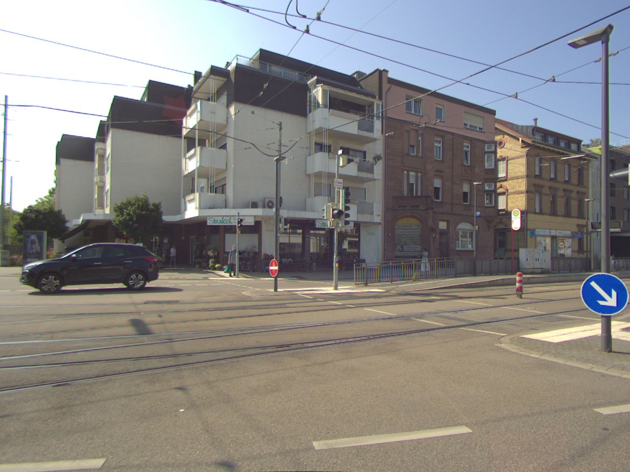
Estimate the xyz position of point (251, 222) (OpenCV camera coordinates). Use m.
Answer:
(-3.80, -0.78, 22.86)

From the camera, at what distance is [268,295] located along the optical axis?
39.1ft

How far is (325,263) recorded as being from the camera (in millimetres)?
27860

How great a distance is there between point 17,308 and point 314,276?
14.8m

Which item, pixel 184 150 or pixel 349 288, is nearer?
pixel 349 288

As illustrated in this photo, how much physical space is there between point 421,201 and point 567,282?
980 inches

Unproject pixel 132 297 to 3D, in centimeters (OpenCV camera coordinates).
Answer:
(-534, 174, 1119)

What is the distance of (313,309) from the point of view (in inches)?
379

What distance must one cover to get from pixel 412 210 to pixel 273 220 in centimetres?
1176

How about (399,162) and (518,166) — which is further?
(518,166)

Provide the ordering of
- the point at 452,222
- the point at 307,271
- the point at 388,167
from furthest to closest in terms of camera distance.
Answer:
the point at 452,222, the point at 388,167, the point at 307,271

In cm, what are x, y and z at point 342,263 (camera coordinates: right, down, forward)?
(191, 187, 2705)

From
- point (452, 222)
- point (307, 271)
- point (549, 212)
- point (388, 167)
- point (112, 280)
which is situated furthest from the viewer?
point (549, 212)

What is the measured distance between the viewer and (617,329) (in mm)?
5218

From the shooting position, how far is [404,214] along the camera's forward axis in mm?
30894

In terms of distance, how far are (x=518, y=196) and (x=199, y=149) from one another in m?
33.7

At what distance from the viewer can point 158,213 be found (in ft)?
82.3

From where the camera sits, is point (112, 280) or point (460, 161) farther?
point (460, 161)

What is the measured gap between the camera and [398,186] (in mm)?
31228

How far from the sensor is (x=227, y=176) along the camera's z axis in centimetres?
2396

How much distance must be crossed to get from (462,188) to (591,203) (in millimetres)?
25238

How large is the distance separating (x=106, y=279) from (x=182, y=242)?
18572 millimetres

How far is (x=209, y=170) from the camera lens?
78.3 ft
